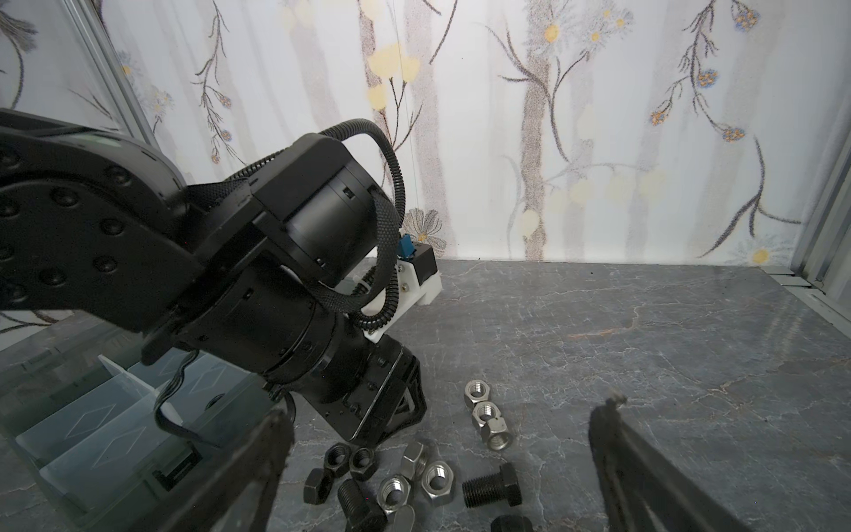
How much do the fingers need to go left or right to get in line with the black bolt at <492, 490>? A rough figure will do.
Answer:
4 cm to the right.
Project the fingertip-to-black bolt at <492, 490> vector onto the approach axis: how long is it? A rough figure will do.
Answer:
About 6 cm.
How much up-down offset separates the black bolt at <492, 490> from the TCP's approach line in the tool frame? A rough figure will do.
Answer:
15 cm down.
